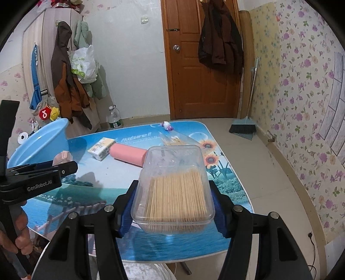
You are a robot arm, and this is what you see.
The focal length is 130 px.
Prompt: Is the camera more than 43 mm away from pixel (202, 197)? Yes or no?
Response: Yes

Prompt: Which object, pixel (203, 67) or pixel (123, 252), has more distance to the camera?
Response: pixel (203, 67)

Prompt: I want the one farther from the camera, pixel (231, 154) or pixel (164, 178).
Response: pixel (231, 154)

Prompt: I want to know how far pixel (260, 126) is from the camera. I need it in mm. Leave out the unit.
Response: 1212

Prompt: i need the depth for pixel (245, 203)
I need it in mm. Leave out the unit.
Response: 165

